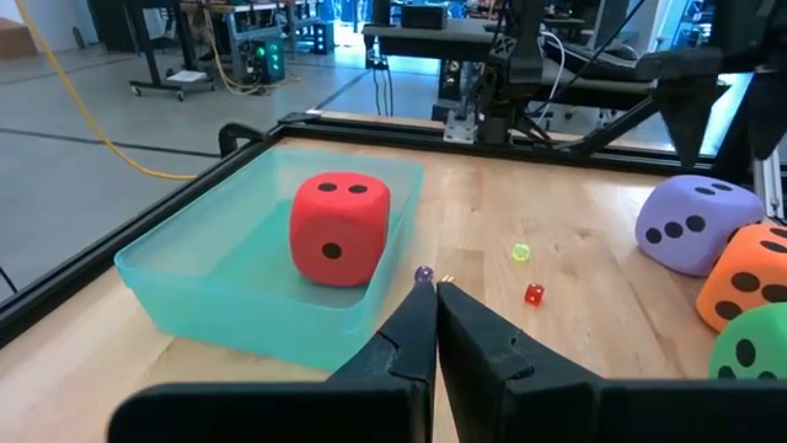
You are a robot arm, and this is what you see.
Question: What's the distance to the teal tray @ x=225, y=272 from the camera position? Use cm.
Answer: Close to 37.5 centimetres.

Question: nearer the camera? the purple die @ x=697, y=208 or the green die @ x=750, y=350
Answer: Looks like the green die.

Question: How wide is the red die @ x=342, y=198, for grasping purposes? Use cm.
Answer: Around 7.8 centimetres across.

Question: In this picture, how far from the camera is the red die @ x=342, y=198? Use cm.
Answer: The depth is 32.8 centimetres.

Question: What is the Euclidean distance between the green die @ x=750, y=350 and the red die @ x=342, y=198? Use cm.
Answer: ~29.4 centimetres

